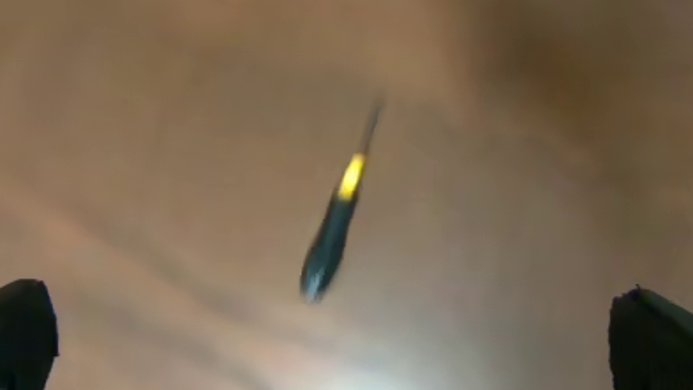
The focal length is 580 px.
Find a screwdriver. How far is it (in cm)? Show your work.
Location: (327, 247)
Edges: (309, 301), (374, 105)
Size in pixels = sqrt((374 - 309)^2 + (301 - 105)^2) = 206 px
Actual size: about 15.0 cm
Depth = focal length * actual size / size in pixels = 580 * 15.0 / 206 = 42.2 cm
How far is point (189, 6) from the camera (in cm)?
49.0
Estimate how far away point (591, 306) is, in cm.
37.0
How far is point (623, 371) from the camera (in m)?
0.092
